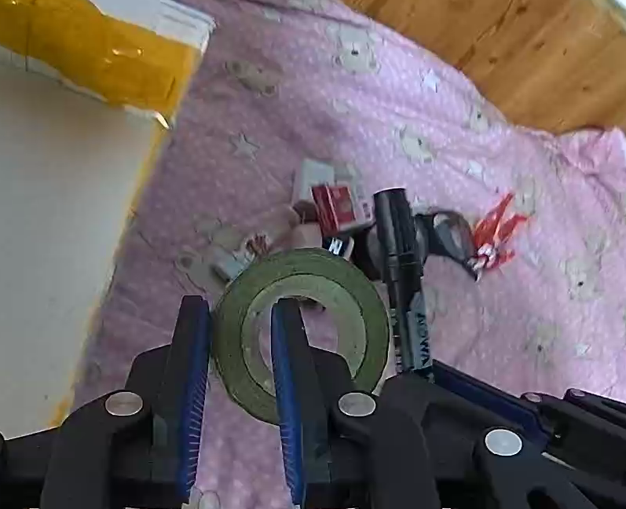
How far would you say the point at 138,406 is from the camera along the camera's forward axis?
0.260 feet

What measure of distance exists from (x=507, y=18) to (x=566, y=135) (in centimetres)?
23.1

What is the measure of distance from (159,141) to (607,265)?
0.595 m

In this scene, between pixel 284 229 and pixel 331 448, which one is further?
pixel 284 229

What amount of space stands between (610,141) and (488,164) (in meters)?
0.212

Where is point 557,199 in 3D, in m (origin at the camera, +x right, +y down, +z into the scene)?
(0.327, -0.062, 0.581)

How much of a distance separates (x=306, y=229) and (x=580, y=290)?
15.29 inches

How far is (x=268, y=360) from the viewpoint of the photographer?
0.431 ft

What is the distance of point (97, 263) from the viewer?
300mm

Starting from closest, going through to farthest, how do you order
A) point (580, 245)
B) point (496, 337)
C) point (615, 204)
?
point (496, 337) → point (580, 245) → point (615, 204)

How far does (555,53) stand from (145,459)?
60.2 cm

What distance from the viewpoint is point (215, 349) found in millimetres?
127

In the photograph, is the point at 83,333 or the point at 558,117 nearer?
the point at 83,333

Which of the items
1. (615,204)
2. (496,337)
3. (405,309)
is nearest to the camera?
(405,309)

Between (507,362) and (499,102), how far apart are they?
1.103 feet

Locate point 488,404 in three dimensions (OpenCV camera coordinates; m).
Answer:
(0.064, 0.055, 0.160)

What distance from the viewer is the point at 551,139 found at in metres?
0.621

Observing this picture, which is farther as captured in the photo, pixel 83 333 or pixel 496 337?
pixel 496 337

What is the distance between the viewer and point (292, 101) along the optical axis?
1.375 ft

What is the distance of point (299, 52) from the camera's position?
439 millimetres

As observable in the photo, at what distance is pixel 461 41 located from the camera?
502 mm

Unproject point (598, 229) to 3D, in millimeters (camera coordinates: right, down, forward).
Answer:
(409, -20, 600)

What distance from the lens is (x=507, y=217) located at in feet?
1.717
